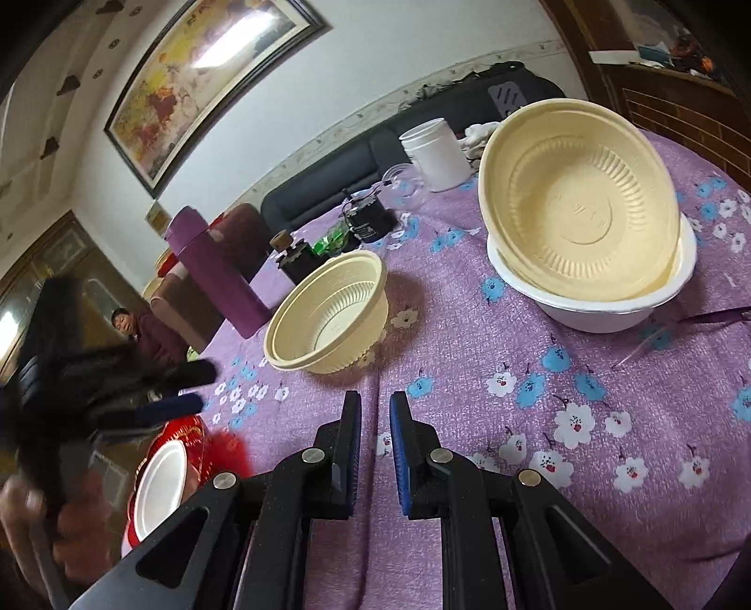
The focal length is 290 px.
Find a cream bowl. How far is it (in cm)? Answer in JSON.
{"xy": [328, 314], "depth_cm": 34.1}
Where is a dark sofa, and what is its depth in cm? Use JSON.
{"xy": [328, 169], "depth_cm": 141.0}
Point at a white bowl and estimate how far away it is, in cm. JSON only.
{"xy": [596, 309], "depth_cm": 10.5}
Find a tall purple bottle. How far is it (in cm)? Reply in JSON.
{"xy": [211, 272], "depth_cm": 37.7}
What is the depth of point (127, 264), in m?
2.420
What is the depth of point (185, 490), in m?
0.187
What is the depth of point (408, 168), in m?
0.424
